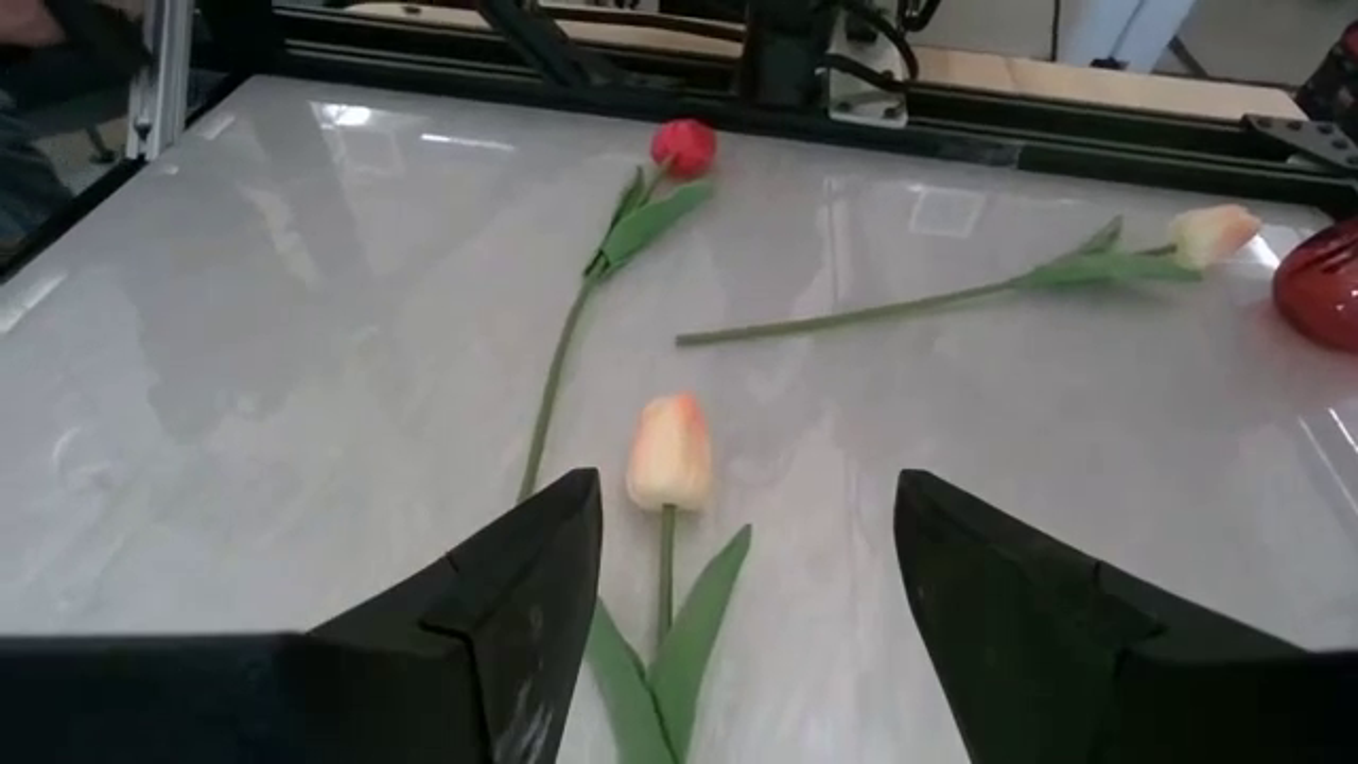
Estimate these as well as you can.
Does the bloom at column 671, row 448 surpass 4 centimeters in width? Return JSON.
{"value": false}

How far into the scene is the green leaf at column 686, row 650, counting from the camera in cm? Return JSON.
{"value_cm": 22.3}

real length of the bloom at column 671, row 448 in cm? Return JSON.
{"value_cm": 4.1}

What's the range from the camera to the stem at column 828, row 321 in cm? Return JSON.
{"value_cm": 34.4}

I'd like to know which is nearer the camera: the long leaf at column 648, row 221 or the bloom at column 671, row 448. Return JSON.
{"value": "bloom"}

